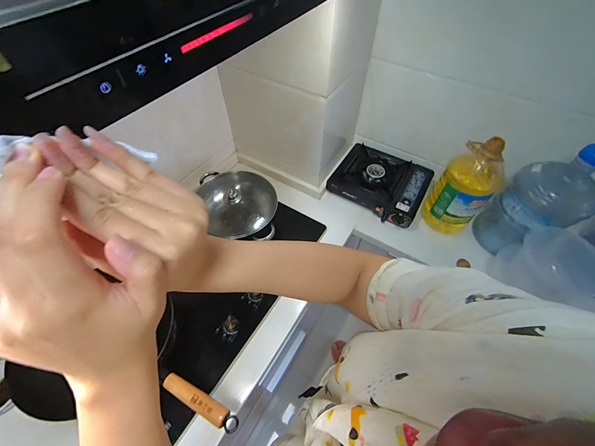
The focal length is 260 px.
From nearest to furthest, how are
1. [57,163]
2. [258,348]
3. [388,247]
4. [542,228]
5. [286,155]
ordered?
[57,163] → [542,228] → [388,247] → [286,155] → [258,348]

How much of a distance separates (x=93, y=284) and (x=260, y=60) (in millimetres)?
801

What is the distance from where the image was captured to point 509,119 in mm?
701

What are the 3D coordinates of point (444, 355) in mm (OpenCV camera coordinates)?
(126, 113, 227)

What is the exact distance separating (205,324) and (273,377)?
0.436 m

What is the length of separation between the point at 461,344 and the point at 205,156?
98.3 centimetres

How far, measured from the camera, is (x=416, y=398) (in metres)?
0.214

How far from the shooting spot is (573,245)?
0.619m

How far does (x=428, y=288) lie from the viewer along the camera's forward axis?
28.1 cm

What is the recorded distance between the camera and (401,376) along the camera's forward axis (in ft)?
0.781

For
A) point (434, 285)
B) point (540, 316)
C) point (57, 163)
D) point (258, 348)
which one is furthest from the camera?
point (258, 348)

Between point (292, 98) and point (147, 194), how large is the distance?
0.718 meters

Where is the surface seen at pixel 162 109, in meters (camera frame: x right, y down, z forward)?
(-0.384, -0.321, 0.752)

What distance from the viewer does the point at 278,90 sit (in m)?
0.810

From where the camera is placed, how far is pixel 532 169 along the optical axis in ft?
2.153

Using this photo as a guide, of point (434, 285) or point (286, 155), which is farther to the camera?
point (286, 155)

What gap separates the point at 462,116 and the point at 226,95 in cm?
75.7

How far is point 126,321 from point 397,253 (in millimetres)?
840

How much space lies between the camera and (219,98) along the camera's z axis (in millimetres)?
922

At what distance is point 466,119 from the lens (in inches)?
30.98

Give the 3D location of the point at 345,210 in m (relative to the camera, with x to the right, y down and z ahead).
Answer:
(0.178, -0.047, 0.974)

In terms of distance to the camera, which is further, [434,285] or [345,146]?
[345,146]

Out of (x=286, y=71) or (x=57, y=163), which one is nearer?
(x=57, y=163)
